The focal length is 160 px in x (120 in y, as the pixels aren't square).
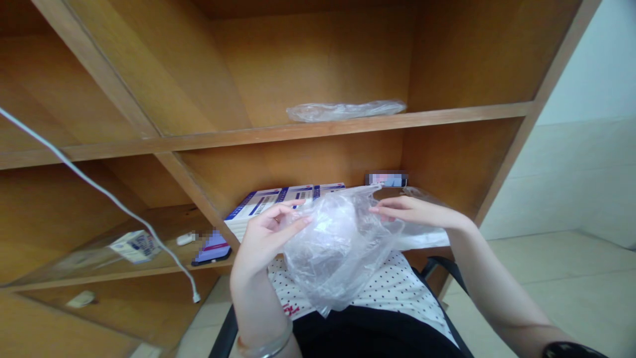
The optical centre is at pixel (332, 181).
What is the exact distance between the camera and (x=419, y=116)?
0.738 ft

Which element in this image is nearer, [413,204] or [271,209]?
[271,209]

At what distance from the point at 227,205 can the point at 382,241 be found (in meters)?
0.313

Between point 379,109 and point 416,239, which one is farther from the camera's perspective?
point 416,239

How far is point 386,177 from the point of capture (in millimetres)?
655

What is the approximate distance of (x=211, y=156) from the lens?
298 mm

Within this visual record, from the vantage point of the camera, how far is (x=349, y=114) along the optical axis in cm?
29.0

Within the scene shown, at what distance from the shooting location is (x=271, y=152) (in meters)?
0.597

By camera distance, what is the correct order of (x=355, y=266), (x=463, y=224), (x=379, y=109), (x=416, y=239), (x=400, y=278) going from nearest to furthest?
(x=463, y=224), (x=355, y=266), (x=379, y=109), (x=416, y=239), (x=400, y=278)

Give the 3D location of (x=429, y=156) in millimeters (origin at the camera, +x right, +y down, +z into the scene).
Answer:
(294, -101, 488)

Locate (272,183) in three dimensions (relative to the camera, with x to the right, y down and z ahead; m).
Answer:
(-0.229, 0.012, 0.624)

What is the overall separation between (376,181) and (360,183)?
6.5cm

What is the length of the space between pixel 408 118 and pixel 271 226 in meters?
0.283

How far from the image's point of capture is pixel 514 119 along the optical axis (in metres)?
0.254

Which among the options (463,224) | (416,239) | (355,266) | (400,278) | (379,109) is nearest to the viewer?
(463,224)

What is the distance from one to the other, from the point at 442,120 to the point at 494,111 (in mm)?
71

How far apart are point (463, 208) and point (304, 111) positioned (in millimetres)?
458

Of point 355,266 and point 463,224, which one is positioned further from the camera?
point 355,266

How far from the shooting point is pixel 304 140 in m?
0.592

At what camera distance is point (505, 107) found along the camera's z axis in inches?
8.89

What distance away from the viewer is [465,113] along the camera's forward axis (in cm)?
22.8

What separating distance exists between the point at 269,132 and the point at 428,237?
0.418 meters

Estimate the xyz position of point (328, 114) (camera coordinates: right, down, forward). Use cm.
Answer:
(-0.5, -17.2, 31.4)
